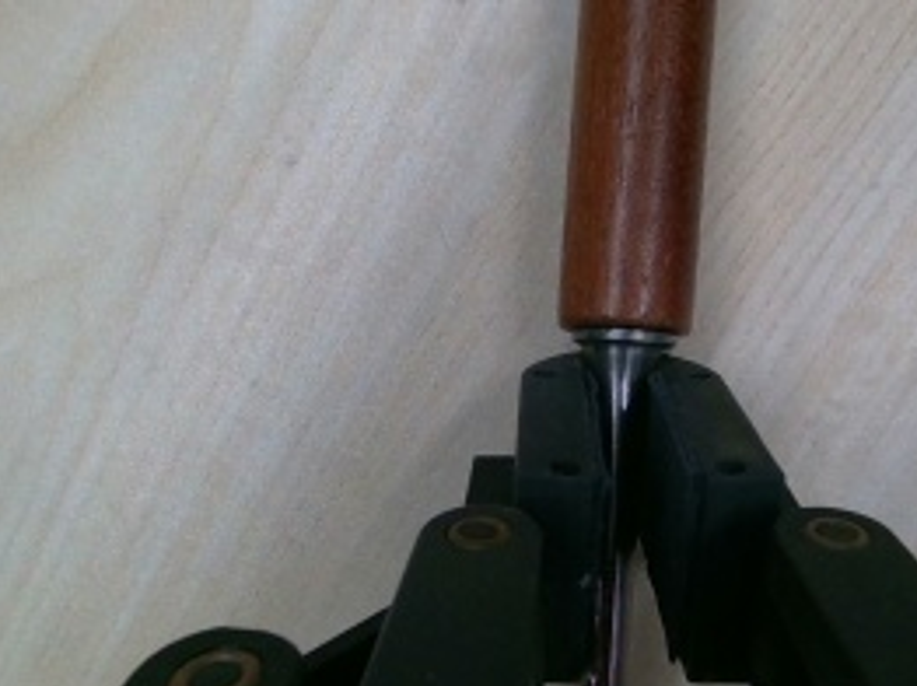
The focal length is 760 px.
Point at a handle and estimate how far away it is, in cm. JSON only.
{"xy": [642, 61], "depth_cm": 8.5}
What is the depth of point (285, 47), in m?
0.11
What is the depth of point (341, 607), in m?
0.12
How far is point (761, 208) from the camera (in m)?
0.11
